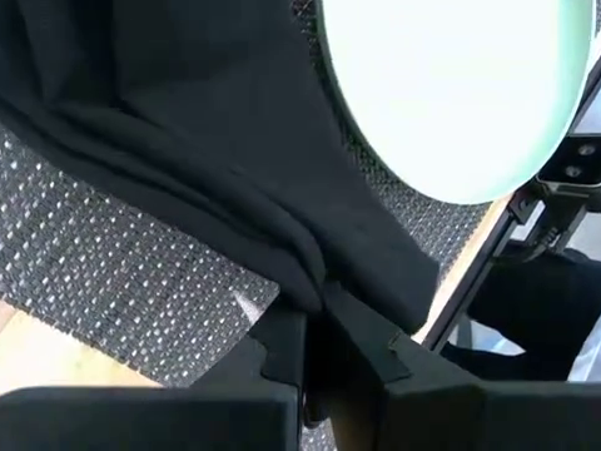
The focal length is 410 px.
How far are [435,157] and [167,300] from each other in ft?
0.55

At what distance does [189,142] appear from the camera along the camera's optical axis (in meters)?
0.17

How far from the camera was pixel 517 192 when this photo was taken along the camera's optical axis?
0.996 ft

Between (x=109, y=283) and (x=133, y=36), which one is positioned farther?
(x=109, y=283)

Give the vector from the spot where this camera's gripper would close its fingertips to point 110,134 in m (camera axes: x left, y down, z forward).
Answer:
(0.077, -0.056, 0.045)

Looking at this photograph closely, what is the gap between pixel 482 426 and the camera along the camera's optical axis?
0.04 metres

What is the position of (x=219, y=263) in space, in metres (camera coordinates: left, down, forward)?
(0.041, 0.019, 0.201)

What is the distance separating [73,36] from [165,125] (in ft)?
0.15

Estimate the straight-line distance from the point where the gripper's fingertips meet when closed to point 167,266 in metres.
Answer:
0.10

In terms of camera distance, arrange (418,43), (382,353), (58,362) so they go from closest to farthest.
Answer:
(382,353) → (58,362) → (418,43)

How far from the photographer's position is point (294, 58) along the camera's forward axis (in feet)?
0.61

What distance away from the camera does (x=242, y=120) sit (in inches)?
7.04

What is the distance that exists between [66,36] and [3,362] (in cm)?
13.5

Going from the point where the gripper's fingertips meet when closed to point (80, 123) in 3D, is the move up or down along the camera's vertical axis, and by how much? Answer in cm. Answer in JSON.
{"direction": "up", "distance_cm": 6.0}

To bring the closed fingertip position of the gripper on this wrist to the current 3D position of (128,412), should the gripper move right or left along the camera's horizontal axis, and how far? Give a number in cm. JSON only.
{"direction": "left", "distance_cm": 1.7}

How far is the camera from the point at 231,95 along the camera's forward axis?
176 millimetres

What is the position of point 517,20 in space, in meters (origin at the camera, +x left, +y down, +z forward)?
(-0.138, -0.130, 0.267)

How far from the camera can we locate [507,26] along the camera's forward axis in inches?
10.46

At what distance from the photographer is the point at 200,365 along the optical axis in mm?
204

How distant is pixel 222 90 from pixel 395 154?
0.10 metres

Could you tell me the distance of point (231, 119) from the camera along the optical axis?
0.18 metres

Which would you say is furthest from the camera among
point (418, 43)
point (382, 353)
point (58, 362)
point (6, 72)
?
point (418, 43)

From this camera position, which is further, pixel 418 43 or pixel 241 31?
pixel 418 43

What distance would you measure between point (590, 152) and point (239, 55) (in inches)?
9.68

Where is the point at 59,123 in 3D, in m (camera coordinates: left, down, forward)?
(0.094, -0.040, 0.151)
